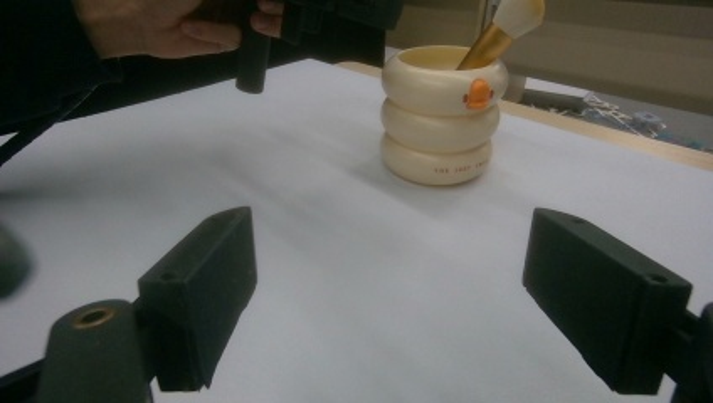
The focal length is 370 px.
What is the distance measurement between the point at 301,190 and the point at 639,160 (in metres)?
0.333

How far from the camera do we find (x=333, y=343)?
204 millimetres

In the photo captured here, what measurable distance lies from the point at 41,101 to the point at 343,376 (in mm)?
308

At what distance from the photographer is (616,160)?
1.180 feet

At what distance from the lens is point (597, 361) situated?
77 millimetres

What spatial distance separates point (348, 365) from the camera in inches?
7.61

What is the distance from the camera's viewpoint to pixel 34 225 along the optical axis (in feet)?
0.948

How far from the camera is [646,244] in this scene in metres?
0.262

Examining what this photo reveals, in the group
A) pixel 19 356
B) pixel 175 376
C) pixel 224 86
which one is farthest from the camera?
pixel 224 86

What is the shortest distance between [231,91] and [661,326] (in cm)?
54.7

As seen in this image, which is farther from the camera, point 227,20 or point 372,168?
point 372,168

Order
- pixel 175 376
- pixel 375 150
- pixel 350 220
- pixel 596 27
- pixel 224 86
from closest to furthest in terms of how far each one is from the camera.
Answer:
pixel 175 376 < pixel 350 220 < pixel 375 150 < pixel 224 86 < pixel 596 27

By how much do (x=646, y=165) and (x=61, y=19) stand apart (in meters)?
0.512

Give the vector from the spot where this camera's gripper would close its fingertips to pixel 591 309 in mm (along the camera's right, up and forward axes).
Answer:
(42, -17, -34)

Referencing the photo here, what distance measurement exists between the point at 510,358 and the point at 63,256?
305 millimetres

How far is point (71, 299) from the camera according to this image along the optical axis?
230 millimetres

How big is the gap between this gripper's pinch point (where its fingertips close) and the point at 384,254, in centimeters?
15.1

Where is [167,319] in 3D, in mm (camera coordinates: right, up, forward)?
(-33, -21, 64)

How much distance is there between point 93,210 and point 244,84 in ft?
0.542

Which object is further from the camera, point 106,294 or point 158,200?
point 158,200

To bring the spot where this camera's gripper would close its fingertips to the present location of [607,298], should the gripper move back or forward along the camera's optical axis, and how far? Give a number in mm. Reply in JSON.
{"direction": "back", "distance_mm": 38}

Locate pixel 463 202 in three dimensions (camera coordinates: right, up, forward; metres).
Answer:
(0.090, -0.001, 0.308)

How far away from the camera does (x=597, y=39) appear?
33.96 inches

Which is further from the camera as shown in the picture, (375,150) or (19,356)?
(375,150)

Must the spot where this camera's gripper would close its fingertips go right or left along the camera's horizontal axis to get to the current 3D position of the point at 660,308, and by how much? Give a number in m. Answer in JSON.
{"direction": "right", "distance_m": 0.047}

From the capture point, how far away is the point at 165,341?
65 millimetres

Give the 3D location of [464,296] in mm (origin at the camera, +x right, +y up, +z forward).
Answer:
(68, -60, 228)
